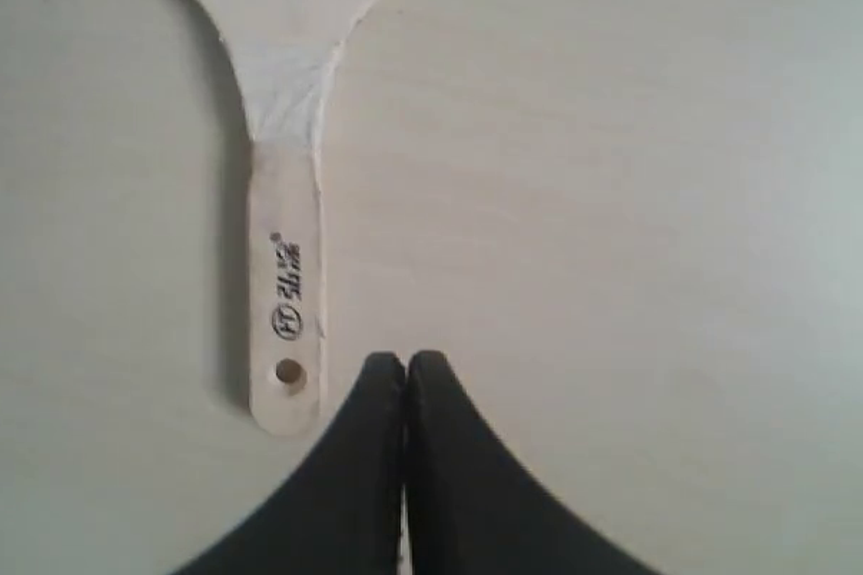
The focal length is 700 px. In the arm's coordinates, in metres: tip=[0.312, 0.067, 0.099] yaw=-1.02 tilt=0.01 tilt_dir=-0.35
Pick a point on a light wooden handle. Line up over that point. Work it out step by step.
Light wooden handle: at (285, 200)
Going straight down, the gripper lands at: (398, 187)
Gap right in the picture ≈ -0.036 m
Gap up in the picture ≈ -0.001 m
Picture right, in the arm's axes = (cos(yaw), sin(yaw)) = (cos(-1.02), sin(-1.02)) = (0.523, -0.852)
Picture up, in the arm's axes = (-sin(yaw), cos(yaw)) = (0.852, 0.523)
Move = gap right * picture right + gap up * picture up = -0.036 * (0.523, -0.852) + (-0.001) * (0.852, 0.523) = (-0.020, 0.030) m
Goal = tip + move = (0.312, 0.067) + (-0.020, 0.030) = (0.292, 0.097) m
Distance to move = sqrt((-0.020)^2 + 0.030^2) = 0.036 m
Lined up already (within 0.02 m)? 0.036 >= 0.02, so no
